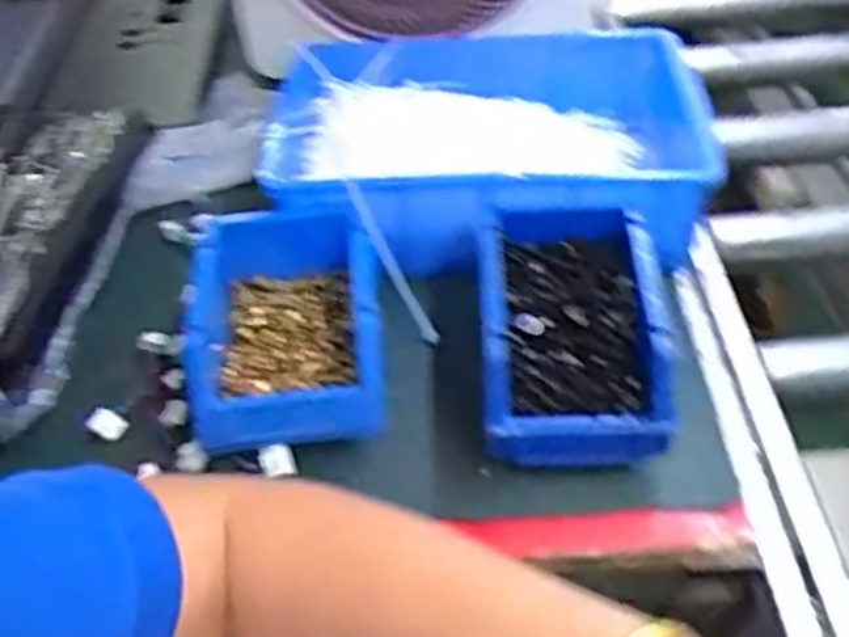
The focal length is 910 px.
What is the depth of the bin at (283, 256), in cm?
55.5
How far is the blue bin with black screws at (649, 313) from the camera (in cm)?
53.7
